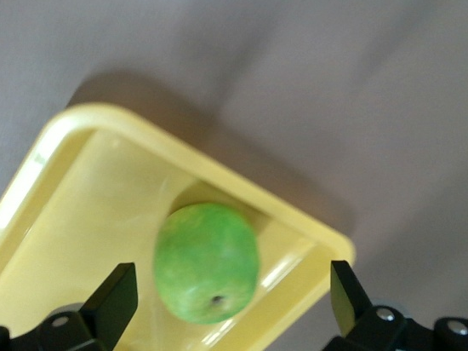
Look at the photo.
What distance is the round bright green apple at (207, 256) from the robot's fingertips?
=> Approximately 6.0 cm
